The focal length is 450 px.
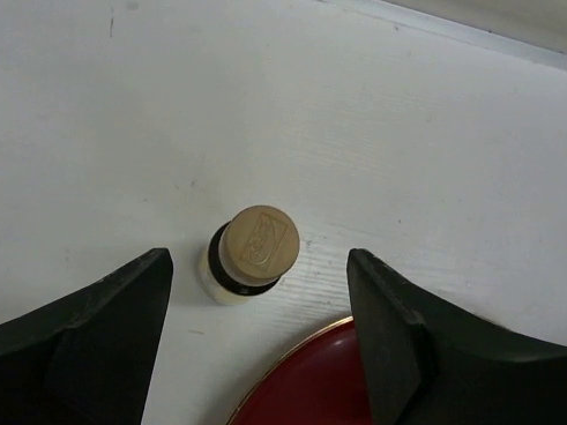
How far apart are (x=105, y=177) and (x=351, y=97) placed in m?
0.20

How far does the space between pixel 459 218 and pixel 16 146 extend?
1.072 ft

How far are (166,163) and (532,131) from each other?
30.6 cm

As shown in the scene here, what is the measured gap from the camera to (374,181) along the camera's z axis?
34.6 cm

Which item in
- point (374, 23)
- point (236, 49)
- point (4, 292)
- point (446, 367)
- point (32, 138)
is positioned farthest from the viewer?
point (374, 23)

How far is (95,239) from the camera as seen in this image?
0.29 m

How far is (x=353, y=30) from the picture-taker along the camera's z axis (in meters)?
0.37

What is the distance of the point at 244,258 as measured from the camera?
162mm

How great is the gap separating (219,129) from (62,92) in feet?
0.37

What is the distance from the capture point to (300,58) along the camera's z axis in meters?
0.35

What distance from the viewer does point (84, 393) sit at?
85 mm

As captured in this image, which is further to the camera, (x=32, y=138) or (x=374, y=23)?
(x=374, y=23)

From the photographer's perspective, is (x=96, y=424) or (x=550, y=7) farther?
(x=550, y=7)

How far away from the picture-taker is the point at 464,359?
61mm

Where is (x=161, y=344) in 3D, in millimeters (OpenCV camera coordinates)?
(-80, 86, 291)

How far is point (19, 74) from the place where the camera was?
30.6 cm

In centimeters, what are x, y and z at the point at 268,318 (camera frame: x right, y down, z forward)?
(-1.0, 7.2, 30.9)

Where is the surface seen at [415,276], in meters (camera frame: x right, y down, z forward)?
(0.098, 0.048, 0.338)

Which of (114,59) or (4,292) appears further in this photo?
(114,59)

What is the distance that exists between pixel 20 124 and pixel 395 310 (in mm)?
300

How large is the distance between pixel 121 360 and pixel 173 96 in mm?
255

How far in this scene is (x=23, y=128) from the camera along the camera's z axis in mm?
300

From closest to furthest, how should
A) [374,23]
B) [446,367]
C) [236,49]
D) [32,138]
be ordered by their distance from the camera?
[446,367] → [32,138] → [236,49] → [374,23]
